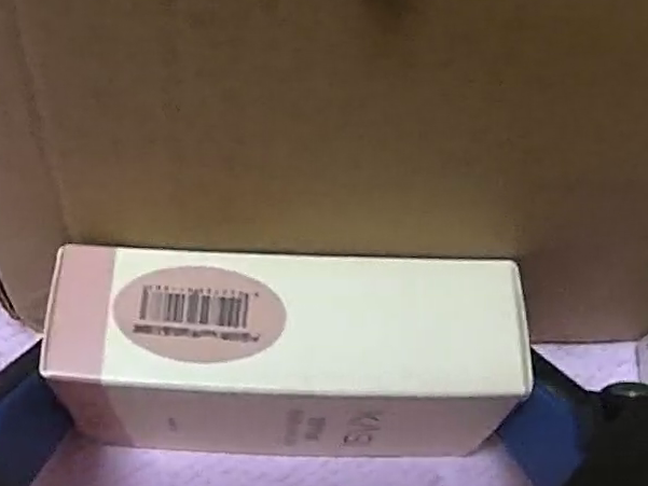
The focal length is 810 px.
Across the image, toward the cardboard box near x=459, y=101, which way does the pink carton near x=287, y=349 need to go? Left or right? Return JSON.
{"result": "right"}
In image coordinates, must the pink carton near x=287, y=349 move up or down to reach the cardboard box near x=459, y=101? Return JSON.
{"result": "up"}
